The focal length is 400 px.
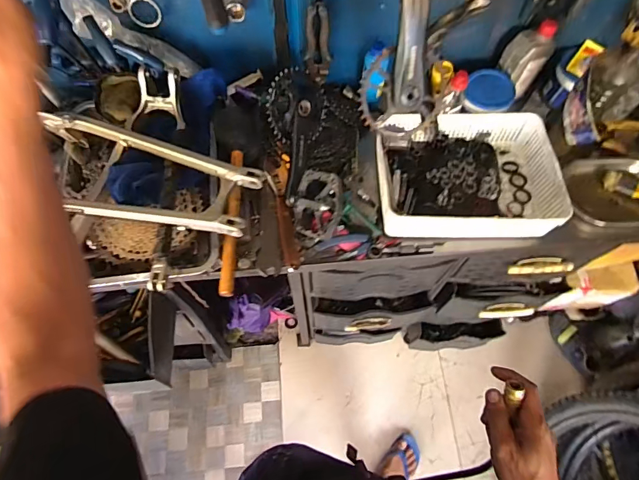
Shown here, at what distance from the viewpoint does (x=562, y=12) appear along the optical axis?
78.0 centimetres

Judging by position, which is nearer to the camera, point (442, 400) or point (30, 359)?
point (30, 359)

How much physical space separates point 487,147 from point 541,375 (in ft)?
3.46

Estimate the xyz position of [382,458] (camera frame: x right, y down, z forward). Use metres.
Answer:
(0.212, 0.741, 1.362)

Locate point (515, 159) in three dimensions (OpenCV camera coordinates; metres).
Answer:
(0.423, -0.173, 0.864)

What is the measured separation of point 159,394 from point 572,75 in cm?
154.7

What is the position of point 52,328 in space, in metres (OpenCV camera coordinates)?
(-0.230, 0.076, 0.346)

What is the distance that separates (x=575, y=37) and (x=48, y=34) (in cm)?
97.3

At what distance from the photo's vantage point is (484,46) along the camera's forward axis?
2.741 feet

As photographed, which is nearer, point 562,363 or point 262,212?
point 262,212

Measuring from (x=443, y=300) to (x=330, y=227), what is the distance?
1.786ft

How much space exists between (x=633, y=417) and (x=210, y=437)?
1.28 meters

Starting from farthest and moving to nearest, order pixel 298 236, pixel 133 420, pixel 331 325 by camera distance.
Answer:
pixel 133 420, pixel 331 325, pixel 298 236

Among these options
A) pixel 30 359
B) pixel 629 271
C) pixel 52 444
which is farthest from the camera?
pixel 629 271

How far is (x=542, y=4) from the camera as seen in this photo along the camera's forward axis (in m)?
0.72

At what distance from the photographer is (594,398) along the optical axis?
116.6 cm

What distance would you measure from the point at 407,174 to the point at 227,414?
1.09 metres

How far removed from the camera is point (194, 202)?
711 mm

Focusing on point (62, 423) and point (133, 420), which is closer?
point (62, 423)

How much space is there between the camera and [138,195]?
63.6 centimetres

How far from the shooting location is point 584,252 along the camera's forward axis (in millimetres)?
860

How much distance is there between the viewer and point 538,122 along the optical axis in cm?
78.7

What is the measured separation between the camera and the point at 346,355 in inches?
58.73
